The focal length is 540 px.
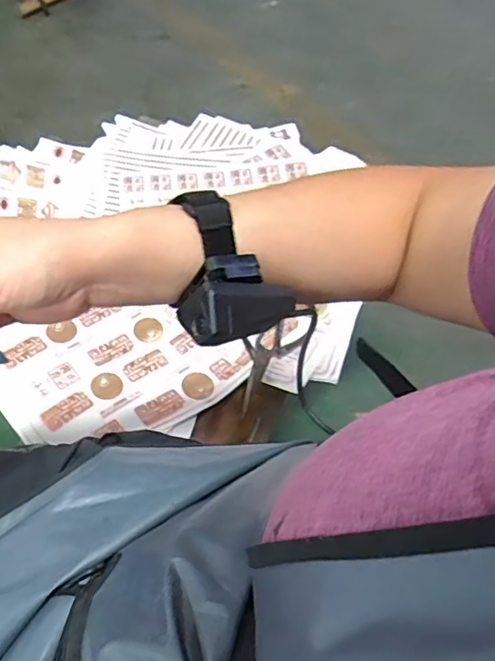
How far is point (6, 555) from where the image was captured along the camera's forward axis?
1.021 feet

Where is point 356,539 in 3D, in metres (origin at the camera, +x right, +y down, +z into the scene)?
(0.031, 0.065, 0.175)

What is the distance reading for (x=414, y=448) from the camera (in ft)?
0.646

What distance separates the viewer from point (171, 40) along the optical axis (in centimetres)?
171.1

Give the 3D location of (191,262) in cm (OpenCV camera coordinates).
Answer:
(-3.7, -3.8, 32.7)

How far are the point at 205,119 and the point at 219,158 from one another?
0.261ft

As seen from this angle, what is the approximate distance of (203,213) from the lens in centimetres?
33.1

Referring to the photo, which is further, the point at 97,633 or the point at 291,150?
the point at 291,150

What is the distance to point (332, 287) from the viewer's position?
1.254 ft

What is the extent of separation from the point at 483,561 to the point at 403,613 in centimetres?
2.5

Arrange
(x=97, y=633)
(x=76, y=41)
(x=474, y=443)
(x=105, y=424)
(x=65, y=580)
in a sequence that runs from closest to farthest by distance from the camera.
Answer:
1. (x=474, y=443)
2. (x=97, y=633)
3. (x=65, y=580)
4. (x=105, y=424)
5. (x=76, y=41)

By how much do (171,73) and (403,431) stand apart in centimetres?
169.0

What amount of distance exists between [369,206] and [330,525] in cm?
23.9

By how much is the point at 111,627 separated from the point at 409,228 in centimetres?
28.8

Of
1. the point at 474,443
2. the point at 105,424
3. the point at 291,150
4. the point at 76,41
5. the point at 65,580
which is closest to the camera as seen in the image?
the point at 474,443

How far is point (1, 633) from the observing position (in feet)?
0.943

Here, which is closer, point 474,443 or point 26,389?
point 474,443

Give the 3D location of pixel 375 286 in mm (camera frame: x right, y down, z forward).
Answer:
(76, -25, 390)

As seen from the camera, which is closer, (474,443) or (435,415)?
(474,443)

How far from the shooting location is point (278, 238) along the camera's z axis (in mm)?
348

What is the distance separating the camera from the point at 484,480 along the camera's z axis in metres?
0.178

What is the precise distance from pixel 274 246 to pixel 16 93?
4.665ft

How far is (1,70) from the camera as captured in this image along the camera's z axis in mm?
1471
